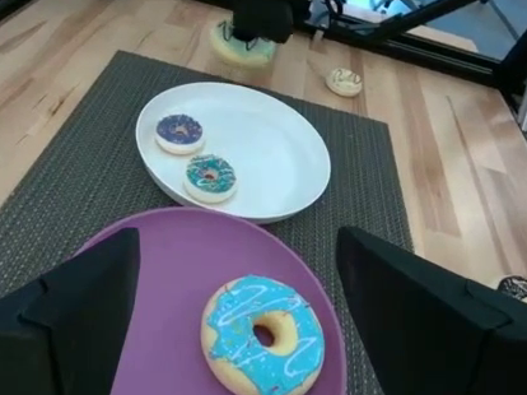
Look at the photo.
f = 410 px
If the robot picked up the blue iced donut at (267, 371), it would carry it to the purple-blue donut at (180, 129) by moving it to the left in the frame.
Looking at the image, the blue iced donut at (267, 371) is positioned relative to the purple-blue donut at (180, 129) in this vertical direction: down.
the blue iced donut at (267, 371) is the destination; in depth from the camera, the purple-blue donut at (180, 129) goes closer
